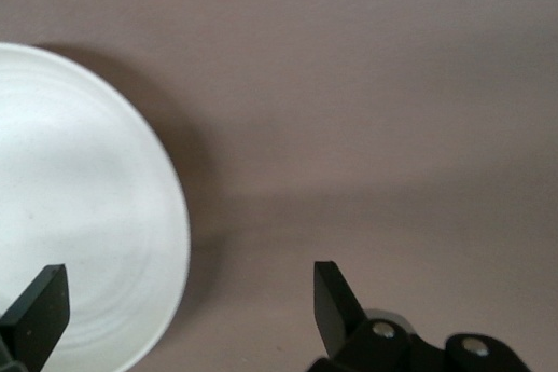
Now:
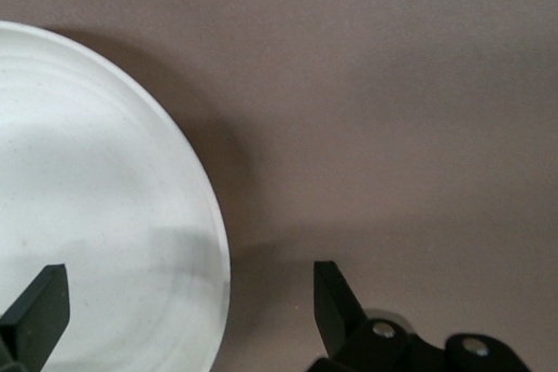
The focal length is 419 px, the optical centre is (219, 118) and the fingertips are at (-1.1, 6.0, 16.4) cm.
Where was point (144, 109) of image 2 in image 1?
[120, 108]
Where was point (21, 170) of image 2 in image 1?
[25, 158]
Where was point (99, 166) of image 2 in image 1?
[87, 152]
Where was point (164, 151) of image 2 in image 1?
[137, 139]
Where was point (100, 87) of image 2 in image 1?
[85, 91]
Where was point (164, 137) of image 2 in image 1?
[136, 129]
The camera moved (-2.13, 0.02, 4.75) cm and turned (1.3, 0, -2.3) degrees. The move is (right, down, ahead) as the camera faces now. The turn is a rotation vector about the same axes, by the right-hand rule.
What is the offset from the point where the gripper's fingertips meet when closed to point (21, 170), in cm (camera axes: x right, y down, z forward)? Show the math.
In image 1: (25, 158)
Lens distortion: small
Without the rotation = (25, 158) rotated by (-1.3, 0, 2.3) degrees = (23, 160)
Shift in y = 160 − 170 = -10 px
Pixels from centre = 160 − 118 = 42 px
Depth = (focal length × move down − pixels from centre × move ahead) ÷ shift = (419 × 0.02 − 42 × 4.75) ÷ (-10) = (8.38 − 199.5) ÷ (-10) = -191.12 ÷ (-10) = 19.1 cm
Right of the camera = (x − centre x) × depth ÷ focal length = (21 − 219) × 19.1 ÷ 419 = -9.0 cm
Down from the camera = (y − centre y) × depth ÷ focal length = (170 − 118) × 19.1 ÷ 419 = 2.4 cm
Offset = (right, down, depth) − fingertips = (-9.0, 2.4, 19.1) − (-1.1, 6.0, 16.4) = (-7.9, -3.6, 2.7) cm
Between the fingers? no
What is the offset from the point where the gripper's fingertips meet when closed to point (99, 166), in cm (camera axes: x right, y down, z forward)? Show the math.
In image 1: (87, 152)
Lens distortion: small
Without the rotation = (87, 152) rotated by (-1.3, 0, 2.3) degrees = (85, 156)
Shift in x = 85 − 99 = -14 px
Pixels from centre = 85 − 219 = -134 px
Depth = (focal length × move right − pixels from centre × move ahead) ÷ shift = (419 × (-2.13) − (-134) × 4.75) ÷ (-14) = (-892.47 − (-636.5)) ÷ (-14) = -255.97 ÷ (-14) = 18.3 cm
Right of the camera = (x − centre x) × depth ÷ focal length = (99 − 219) × 18.3 ÷ 419 = -5.2 cm
Down from the camera = (y − centre y) × depth ÷ focal length = (166 − 118) × 18.3 ÷ 419 = 2.1 cm
Offset = (right, down, depth) − fingertips = (-5.2, 2.1, 18.3) − (-1.1, 6.0, 16.4) = (-4.1, -3.9, 1.9) cm
Between the fingers? no
